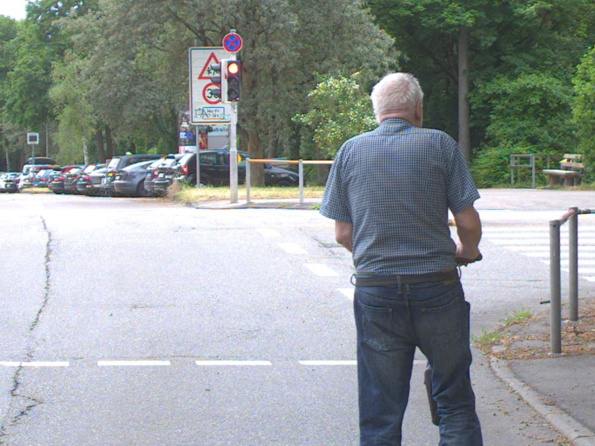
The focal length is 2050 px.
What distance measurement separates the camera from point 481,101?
62517 millimetres

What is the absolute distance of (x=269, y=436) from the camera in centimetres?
1099

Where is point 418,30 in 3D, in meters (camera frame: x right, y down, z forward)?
(3.78, -5.95, 63.70)

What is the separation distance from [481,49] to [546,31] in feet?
6.71

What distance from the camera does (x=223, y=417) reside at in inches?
464

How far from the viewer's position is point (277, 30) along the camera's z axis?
51.3 meters

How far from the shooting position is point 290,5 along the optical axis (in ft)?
167

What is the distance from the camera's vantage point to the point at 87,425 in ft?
37.8

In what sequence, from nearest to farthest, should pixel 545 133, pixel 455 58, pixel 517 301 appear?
pixel 517 301 → pixel 545 133 → pixel 455 58

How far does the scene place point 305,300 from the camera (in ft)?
64.0

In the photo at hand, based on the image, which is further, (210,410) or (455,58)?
(455,58)

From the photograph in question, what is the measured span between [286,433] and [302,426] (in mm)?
285

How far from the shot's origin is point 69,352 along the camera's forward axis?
15046 mm

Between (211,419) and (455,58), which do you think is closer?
(211,419)

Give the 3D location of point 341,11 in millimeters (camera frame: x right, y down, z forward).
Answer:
(1106, -5351, 52196)

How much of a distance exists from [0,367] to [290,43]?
37.2 meters

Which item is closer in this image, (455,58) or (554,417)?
(554,417)

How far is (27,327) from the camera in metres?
16.9

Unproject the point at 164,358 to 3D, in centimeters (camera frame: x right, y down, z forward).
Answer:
(-95, 97, 1477)

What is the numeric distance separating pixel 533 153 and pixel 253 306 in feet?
134

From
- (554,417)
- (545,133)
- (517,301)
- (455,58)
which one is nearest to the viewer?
(554,417)

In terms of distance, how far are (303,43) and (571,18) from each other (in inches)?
540

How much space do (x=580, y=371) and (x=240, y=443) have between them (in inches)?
150
